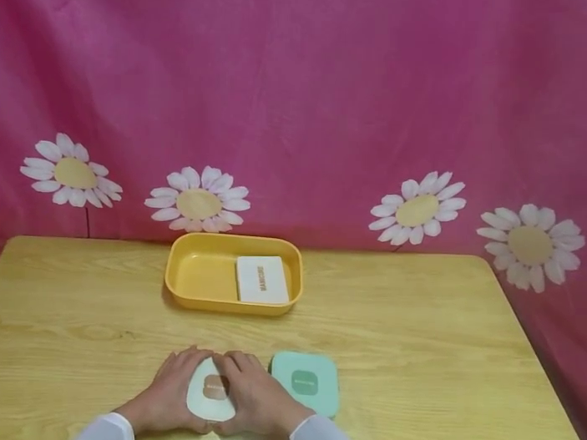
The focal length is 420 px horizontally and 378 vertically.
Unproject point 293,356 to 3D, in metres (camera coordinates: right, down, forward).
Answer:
(0.000, 0.246, 0.687)

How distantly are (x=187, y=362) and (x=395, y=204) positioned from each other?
46.8 centimetres

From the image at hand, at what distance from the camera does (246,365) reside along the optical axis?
615 mm

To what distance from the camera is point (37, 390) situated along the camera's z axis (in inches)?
22.98

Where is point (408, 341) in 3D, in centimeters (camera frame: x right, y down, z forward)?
(19.5, 23.5, 78.1)

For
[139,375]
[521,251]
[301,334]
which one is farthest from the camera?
[521,251]

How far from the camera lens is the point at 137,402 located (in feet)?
1.784

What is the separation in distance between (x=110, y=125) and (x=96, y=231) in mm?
329

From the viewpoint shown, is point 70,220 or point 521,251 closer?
point 70,220

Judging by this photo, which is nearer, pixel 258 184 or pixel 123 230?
pixel 258 184

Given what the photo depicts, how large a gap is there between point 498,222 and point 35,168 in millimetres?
832

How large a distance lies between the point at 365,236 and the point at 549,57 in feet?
1.325

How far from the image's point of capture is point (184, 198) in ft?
2.316

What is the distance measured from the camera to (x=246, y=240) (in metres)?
0.782

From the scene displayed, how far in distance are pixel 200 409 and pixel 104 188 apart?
16.74 inches

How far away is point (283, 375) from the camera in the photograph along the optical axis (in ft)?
2.166

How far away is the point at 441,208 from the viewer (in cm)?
84.1

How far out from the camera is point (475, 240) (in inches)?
36.43

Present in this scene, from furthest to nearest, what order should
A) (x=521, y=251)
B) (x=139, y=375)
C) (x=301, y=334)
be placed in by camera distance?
(x=521, y=251), (x=301, y=334), (x=139, y=375)

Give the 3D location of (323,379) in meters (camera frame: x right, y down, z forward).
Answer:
(0.045, 0.276, 0.668)

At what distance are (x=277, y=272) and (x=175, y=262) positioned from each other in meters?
0.192

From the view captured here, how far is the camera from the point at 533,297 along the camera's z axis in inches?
33.66

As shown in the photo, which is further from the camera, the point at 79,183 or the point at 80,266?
the point at 80,266
